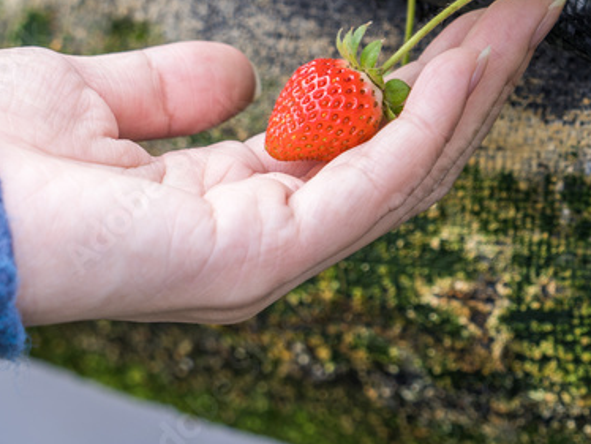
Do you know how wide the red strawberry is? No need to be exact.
3 centimeters
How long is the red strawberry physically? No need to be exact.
4 centimeters
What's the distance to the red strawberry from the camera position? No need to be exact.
38 centimeters
